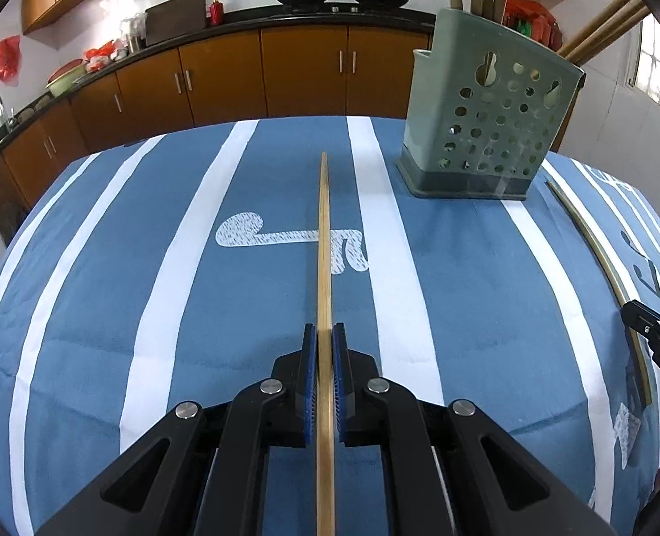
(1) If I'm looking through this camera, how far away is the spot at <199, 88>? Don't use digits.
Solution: ninety-seven centimetres
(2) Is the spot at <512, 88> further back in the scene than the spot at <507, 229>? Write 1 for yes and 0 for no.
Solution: 0
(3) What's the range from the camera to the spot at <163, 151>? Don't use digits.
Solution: twenty-five centimetres
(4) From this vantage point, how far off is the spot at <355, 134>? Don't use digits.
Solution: twenty-six centimetres
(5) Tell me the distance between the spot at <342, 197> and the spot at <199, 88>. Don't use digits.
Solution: one hundred twenty-five centimetres
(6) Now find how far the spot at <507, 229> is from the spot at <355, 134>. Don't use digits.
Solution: seventeen centimetres
